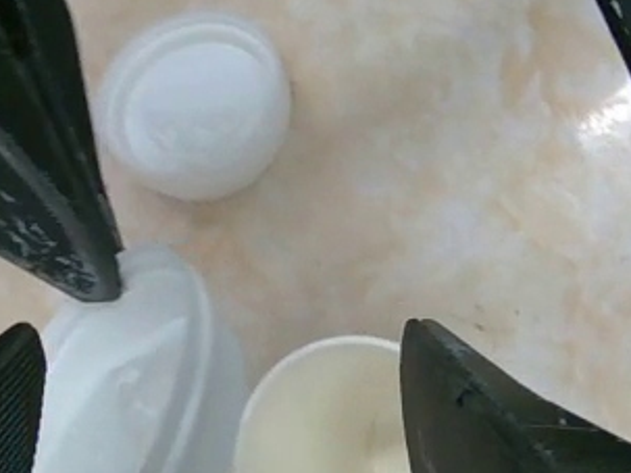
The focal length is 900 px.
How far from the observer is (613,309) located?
0.381 m

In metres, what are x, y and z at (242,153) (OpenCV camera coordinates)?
(-0.035, -0.039, 0.418)

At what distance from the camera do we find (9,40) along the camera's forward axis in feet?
0.659

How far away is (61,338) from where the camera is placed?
22.7 centimetres

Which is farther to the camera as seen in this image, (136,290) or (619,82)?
(619,82)

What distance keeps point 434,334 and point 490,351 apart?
26.2cm

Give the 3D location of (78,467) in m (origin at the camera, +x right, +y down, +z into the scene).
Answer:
(-0.055, 0.053, 0.203)

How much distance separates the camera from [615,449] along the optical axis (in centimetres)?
9.7

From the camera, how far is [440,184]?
16.37 inches

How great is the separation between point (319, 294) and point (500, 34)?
14.5cm

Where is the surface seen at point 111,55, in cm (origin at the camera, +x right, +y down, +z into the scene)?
(-11.6, -10.2, 49.8)

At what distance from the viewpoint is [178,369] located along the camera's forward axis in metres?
0.205

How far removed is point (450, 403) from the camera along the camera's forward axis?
11.8 cm

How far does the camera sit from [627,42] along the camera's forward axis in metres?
0.394

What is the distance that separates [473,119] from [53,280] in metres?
0.243

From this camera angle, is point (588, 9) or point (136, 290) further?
point (588, 9)

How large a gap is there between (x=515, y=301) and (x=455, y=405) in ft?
0.941

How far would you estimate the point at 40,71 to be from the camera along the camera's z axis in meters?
0.203

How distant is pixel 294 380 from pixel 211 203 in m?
0.160

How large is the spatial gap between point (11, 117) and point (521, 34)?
10.93 inches
